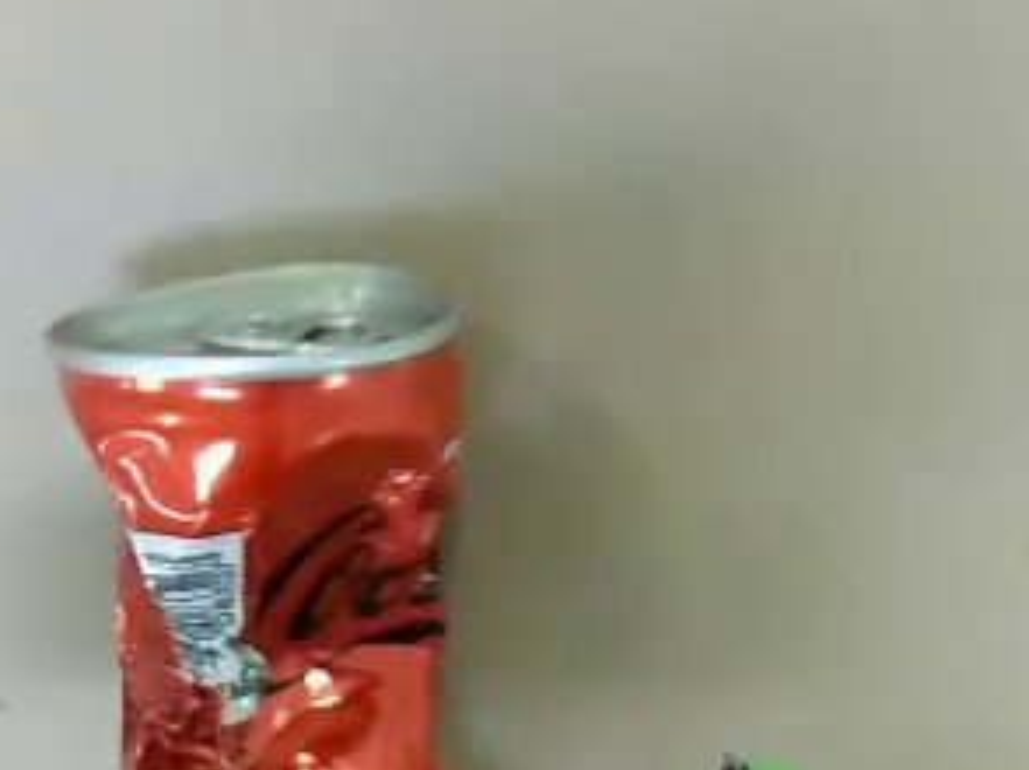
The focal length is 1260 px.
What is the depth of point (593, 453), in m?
0.189
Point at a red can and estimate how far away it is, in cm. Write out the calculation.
Location: (271, 701)
Edges: (124, 724), (444, 685)
Size in the image = √((444 − 124)² + (724 − 685)²) = 322 px
Physical size ≈ 4.5 cm
Depth = focal length × physical size / size in the image = 1260 × 4.5 / 322 = 17.6 cm
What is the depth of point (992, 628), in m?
0.195
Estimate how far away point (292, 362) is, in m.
0.141
